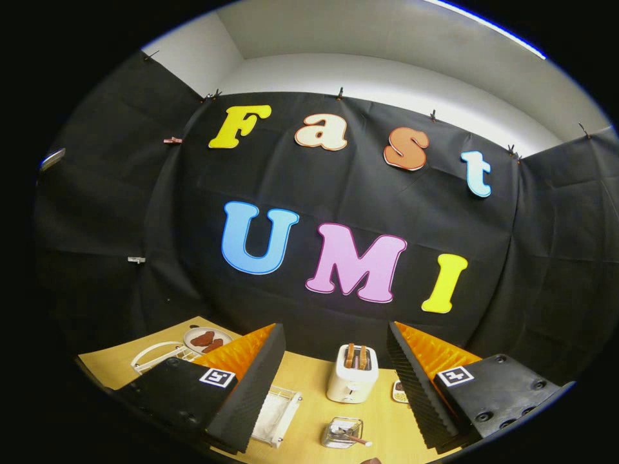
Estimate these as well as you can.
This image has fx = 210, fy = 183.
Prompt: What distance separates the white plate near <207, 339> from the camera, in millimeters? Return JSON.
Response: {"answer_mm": 634}

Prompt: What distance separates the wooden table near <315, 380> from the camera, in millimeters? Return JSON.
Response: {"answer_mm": 537}

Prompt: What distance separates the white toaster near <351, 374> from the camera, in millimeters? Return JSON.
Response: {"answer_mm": 423}

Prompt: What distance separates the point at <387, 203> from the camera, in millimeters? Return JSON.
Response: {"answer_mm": 781}

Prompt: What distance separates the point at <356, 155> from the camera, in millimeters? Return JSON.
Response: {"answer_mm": 817}

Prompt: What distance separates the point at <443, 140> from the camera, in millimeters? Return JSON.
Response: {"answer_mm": 779}

